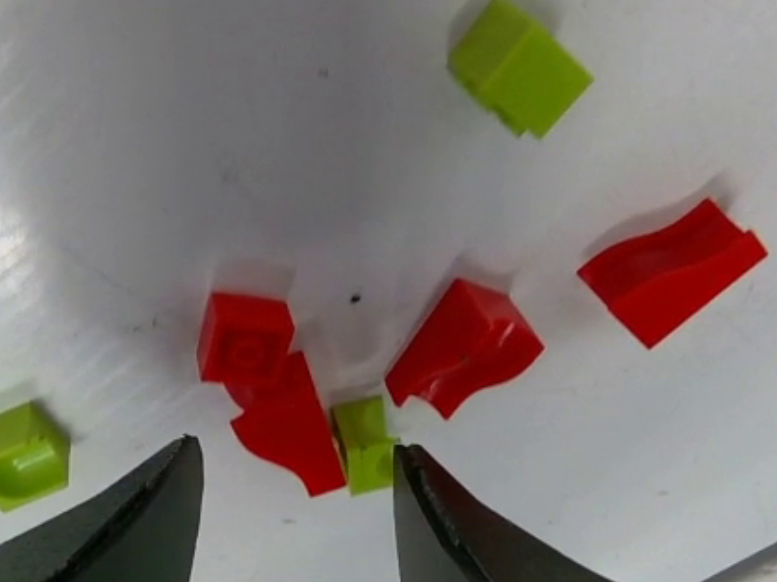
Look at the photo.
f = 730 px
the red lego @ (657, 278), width about 1.9 centimeters
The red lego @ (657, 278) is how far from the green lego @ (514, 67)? about 6.2 centimeters
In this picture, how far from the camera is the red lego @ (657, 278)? about 15.3 centimeters
